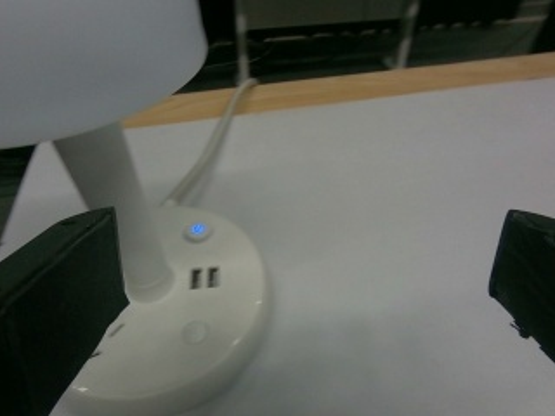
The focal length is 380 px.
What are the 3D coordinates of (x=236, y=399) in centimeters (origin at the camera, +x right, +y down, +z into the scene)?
(-2.0, 9.2, 18.0)

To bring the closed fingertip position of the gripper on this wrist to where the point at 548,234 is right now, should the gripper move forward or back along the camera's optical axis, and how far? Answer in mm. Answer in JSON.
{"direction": "back", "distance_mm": 39}

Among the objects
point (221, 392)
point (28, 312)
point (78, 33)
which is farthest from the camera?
point (221, 392)

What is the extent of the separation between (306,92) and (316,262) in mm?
243

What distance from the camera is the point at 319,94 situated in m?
0.417

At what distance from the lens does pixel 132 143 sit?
0.333 meters

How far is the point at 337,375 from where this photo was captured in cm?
18.9

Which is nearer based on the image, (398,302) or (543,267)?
(543,267)

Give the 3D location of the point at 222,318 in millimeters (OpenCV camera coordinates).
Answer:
(-26, 52, 178)

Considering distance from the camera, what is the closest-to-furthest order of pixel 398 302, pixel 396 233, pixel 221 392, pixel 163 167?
pixel 221 392
pixel 398 302
pixel 396 233
pixel 163 167

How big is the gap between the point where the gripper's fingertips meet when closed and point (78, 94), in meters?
0.069

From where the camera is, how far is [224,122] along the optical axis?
1.150 feet

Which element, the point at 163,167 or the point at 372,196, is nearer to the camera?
the point at 372,196

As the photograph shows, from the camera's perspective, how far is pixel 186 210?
0.231m

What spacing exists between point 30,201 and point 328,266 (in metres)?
0.227

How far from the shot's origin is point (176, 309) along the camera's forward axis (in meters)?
0.180

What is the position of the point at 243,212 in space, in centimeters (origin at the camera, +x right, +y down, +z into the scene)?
(-2.5, 0.3, 27.1)

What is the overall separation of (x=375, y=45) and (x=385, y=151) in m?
1.666

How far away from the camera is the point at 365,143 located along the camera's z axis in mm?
332

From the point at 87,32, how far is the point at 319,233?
0.644 ft

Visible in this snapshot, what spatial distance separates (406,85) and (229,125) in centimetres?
21.4

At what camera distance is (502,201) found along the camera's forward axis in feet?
0.912

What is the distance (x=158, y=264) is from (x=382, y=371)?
0.404ft

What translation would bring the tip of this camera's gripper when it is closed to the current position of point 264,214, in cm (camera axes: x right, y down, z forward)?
(-1.7, -0.3, 15.6)

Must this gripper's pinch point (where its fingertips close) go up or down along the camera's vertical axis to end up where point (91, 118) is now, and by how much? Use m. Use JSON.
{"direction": "up", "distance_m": 0.030}

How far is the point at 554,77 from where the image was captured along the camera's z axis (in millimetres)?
435

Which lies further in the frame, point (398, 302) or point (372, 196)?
point (372, 196)
